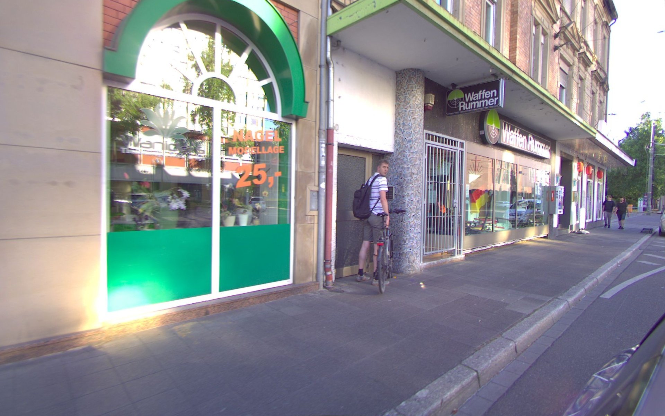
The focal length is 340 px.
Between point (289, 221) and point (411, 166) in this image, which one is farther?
point (411, 166)

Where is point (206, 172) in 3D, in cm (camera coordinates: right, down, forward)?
(-266, -66, 752)

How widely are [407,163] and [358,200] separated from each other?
142cm

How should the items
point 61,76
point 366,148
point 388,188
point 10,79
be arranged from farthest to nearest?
point 366,148 → point 388,188 → point 61,76 → point 10,79

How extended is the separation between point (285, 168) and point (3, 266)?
3.16m

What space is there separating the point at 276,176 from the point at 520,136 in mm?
8023

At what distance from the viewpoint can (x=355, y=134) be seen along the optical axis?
577 cm

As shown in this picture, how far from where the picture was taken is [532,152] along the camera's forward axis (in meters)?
11.1

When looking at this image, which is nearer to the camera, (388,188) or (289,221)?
(289,221)

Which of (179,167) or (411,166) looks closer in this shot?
(411,166)

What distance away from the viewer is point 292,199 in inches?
193

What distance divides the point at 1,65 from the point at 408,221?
5.64m

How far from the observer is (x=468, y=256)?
822 cm

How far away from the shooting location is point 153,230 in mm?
3871

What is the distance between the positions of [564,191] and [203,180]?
12.7m

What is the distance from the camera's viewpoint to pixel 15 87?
274 cm

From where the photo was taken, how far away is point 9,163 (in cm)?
273

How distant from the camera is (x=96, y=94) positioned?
311 centimetres

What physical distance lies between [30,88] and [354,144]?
4.23 meters

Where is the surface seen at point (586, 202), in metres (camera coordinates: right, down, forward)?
(13.05, -0.05, 17.33)

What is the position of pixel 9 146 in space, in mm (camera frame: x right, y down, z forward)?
(-2534, -437, 2736)

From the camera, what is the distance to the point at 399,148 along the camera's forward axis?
643 centimetres

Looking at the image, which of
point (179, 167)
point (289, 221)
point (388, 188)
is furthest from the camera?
point (179, 167)
